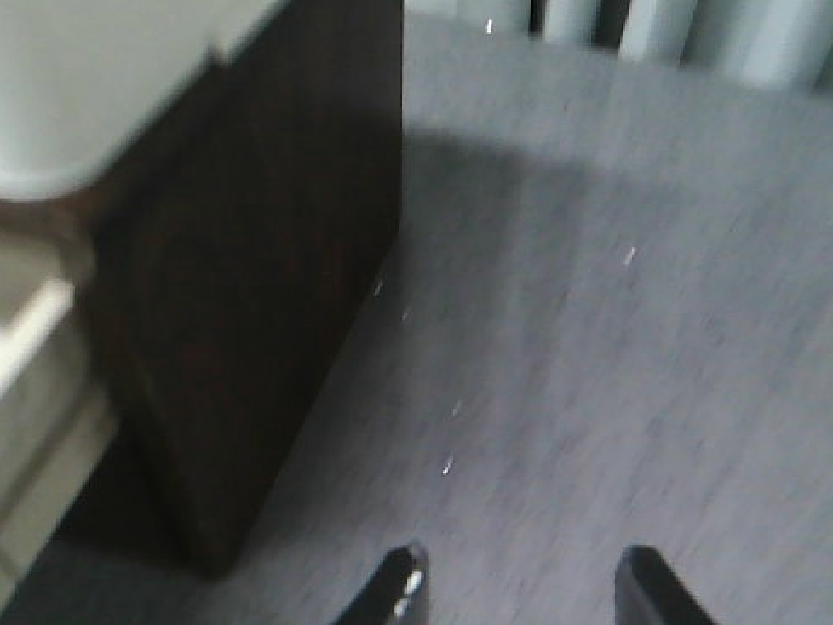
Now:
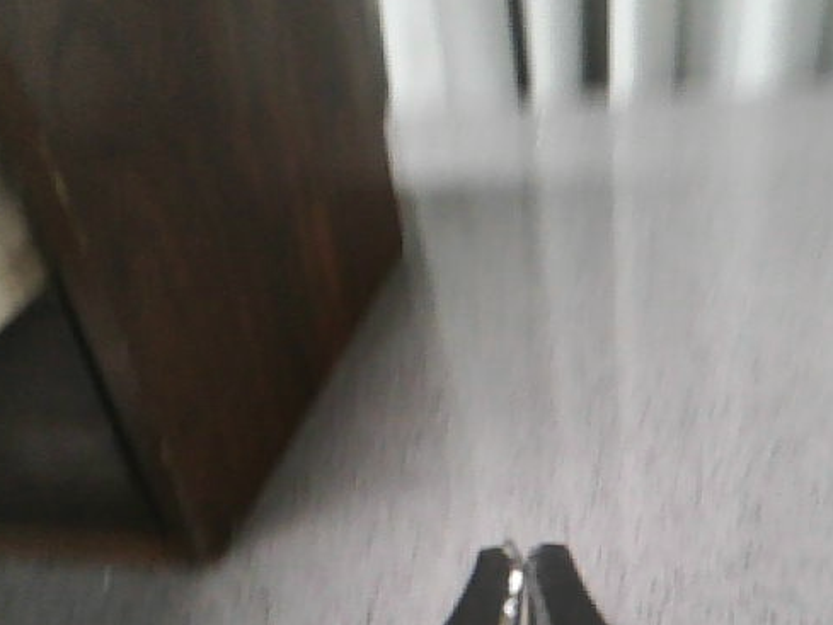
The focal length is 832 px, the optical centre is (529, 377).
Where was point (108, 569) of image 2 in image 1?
[133, 567]
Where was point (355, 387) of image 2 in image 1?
[347, 399]
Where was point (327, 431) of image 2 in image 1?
[321, 448]
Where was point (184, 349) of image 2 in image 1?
[224, 441]
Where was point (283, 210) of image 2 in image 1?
[311, 272]
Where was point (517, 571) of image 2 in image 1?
on the gripper
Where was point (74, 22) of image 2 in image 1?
[177, 244]
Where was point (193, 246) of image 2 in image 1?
[241, 357]
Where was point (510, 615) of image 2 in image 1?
on the gripper
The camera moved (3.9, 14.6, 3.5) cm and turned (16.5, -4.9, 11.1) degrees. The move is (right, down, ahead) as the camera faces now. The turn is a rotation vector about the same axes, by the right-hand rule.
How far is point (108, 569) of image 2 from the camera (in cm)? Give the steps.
In image 1: (133, 567)
Lens distortion: small
Corrected for the turn = (133, 567) rotated by (-16.5, 4.9, -11.1) degrees = (244, 908)
Disparity in y = 908 - 569 = 339 px
Pixels from centre = 908 - 377 = 531 px
Depth = (focal length * move down - pixels from centre * move ahead) / disparity = (832 * 14.6 - 531 * 3.5) / 339 = (12147.2 - 1858.5) / 339 = 10288.7 / 339 = 30.4 cm
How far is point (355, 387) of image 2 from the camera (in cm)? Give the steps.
In image 1: (347, 399)
Lens distortion: small
Corrected for the turn = (347, 399) rotated by (-16.5, 4.9, -11.1) degrees = (444, 674)
Disparity in y = 674 - 387 = 287 px
Pixels from centre = 674 - 377 = 297 px
Depth = (focal length * move down - pixels from centre * move ahead) / disparity = (832 * 14.6 - 297 * 3.5) / 287 = (12147.2 - 1039.5) / 287 = 11107.7 / 287 = 38.7 cm
